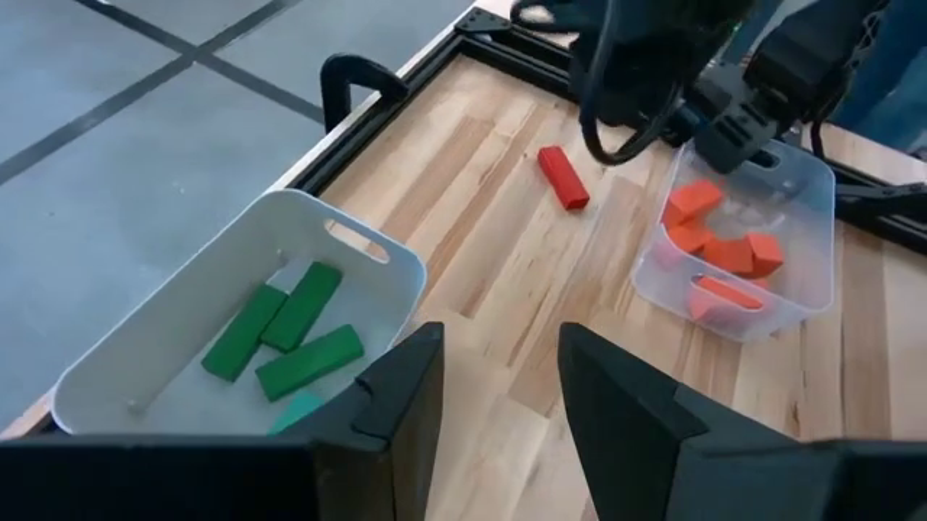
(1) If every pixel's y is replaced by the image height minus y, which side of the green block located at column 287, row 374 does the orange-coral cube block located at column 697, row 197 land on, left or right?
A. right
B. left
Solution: A
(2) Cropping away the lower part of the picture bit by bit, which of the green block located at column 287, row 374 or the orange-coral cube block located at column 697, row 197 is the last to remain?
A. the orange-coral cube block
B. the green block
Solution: A
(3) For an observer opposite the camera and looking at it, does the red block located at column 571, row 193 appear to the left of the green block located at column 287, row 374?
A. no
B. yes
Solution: B
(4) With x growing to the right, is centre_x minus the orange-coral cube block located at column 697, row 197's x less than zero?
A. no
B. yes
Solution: B
